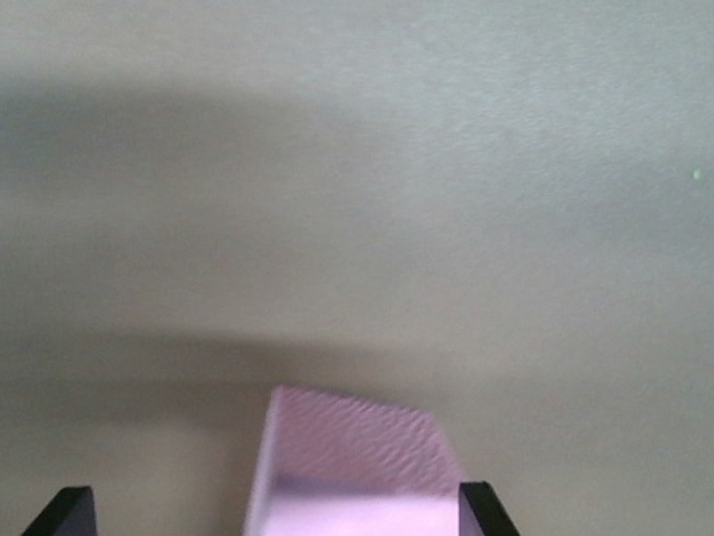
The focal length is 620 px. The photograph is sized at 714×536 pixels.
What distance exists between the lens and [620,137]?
216mm

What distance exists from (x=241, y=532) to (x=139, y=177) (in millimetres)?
141

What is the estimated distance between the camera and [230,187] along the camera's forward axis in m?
0.206

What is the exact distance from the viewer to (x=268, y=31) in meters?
0.195

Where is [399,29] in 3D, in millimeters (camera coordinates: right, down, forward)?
(13, -77, 199)

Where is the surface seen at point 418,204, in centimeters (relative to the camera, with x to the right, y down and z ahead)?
(2.1, -2.2, 21.4)

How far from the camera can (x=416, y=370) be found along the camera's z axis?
230mm

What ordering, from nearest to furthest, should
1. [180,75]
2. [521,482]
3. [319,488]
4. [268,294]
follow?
[319,488] → [180,75] → [268,294] → [521,482]

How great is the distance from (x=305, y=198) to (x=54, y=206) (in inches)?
3.31

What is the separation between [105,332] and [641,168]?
0.196 m

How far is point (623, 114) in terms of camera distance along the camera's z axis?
0.214m

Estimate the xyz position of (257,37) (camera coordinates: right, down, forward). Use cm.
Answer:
(-3.2, -7.4, 19.5)

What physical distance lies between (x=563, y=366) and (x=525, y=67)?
4.29 inches

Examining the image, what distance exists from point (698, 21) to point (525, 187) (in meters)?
0.077

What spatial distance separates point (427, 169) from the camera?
21.2cm

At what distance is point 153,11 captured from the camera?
189mm

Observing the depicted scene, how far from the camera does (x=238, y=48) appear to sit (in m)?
0.195

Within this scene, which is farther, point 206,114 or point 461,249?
point 461,249

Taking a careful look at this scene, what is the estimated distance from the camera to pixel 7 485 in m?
0.223

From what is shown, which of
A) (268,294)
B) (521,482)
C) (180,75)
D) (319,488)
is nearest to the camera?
(319,488)

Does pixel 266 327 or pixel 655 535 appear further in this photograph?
pixel 655 535

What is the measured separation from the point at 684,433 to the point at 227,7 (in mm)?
232

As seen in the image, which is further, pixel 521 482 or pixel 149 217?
pixel 521 482
